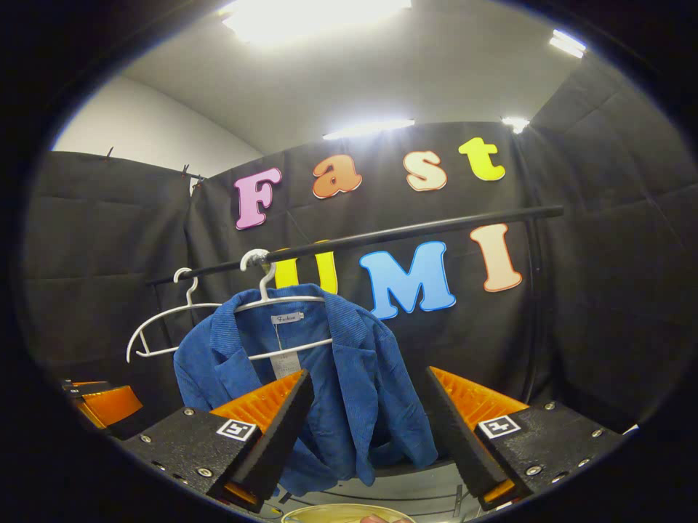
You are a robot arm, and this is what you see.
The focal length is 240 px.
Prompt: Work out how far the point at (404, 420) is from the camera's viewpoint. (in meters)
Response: 0.357 meters

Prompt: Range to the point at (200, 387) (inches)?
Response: 10.5 inches

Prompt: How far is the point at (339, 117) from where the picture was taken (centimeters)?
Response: 225.3 centimeters

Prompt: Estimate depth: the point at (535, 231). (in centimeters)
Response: 71.2 centimeters

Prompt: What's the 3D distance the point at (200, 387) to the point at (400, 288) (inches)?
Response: 29.3 inches

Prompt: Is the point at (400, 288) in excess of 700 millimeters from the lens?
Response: yep

